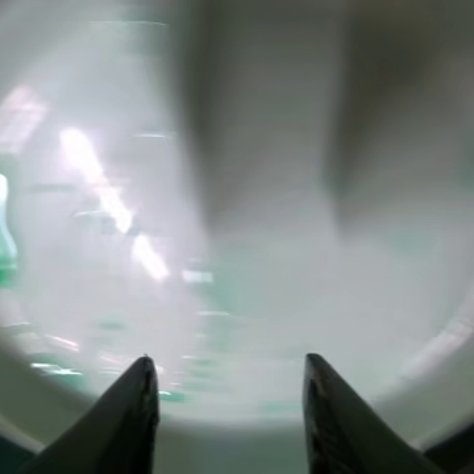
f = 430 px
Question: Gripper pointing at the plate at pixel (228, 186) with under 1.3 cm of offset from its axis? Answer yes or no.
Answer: no

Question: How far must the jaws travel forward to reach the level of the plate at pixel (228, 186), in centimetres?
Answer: I'd say 5 cm.

